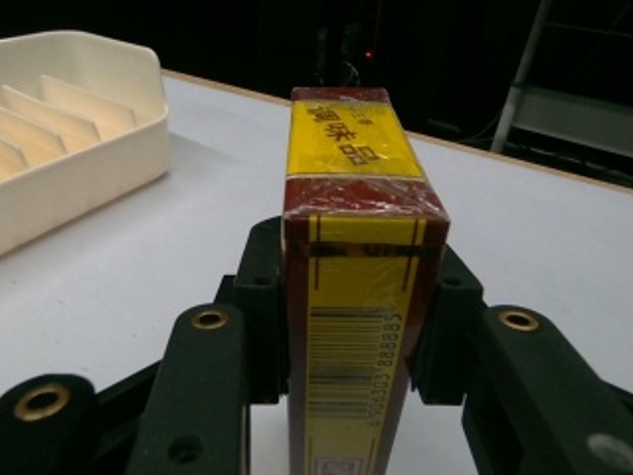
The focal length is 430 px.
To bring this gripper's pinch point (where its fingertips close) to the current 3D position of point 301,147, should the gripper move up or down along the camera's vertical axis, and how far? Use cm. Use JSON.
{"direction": "up", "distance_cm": 2.5}

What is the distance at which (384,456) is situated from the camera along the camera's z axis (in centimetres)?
10.6

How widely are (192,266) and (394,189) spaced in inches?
8.14

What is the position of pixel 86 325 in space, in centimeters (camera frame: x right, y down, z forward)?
(-12.0, 4.6, 21.9)

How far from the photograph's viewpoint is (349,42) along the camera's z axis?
1828 mm

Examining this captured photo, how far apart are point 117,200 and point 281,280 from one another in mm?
272

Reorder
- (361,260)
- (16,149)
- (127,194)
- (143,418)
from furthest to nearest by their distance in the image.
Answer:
(127,194) → (16,149) → (361,260) → (143,418)

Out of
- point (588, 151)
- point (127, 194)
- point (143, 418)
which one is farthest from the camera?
point (588, 151)

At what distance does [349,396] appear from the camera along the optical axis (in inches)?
3.56

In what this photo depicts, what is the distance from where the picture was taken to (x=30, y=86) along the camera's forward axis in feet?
1.126

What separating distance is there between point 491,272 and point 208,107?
33.8 centimetres

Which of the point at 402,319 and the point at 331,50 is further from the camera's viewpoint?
the point at 331,50

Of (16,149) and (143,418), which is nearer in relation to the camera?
(143,418)

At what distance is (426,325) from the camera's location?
8.1 centimetres

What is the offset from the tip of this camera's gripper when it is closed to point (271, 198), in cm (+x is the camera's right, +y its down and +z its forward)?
(-3.9, -3.6, 21.1)

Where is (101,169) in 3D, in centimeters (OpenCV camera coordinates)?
(-14.4, -4.6, 28.3)

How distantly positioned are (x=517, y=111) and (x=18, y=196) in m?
1.561

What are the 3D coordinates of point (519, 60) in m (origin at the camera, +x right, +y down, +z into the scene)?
(0.712, -0.623, 1.527)

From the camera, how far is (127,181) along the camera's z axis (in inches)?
12.09

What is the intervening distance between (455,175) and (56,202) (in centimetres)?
30.1

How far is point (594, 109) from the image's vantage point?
137.1 cm

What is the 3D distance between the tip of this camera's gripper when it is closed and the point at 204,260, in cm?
16.9

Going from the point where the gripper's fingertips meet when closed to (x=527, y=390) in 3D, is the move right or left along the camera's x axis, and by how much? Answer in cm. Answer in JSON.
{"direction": "right", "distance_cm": 2.2}

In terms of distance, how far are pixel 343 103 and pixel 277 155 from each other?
27.5 centimetres

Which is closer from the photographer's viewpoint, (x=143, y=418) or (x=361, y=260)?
(x=143, y=418)

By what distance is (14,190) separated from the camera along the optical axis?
240 millimetres

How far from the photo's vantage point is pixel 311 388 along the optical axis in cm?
8.9
